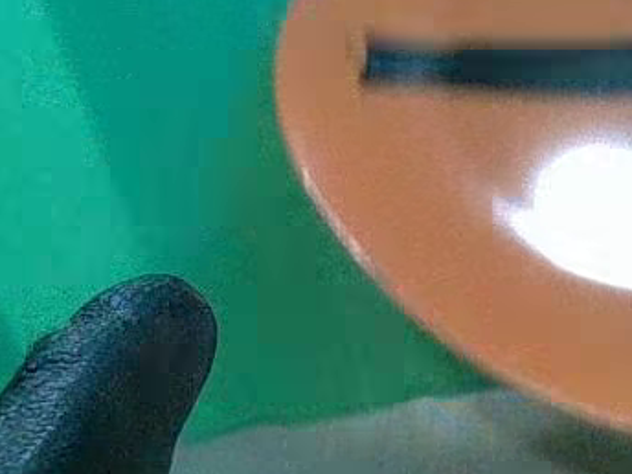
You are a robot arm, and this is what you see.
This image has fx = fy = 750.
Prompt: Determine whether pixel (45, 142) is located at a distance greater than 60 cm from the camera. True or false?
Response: False

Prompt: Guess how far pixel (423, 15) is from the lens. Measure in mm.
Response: 244 mm

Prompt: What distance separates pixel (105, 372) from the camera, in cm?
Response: 8 cm

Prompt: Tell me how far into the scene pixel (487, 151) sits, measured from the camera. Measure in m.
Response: 0.24 m

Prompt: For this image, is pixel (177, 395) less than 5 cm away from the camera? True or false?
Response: False

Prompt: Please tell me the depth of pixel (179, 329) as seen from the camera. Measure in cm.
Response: 9 cm

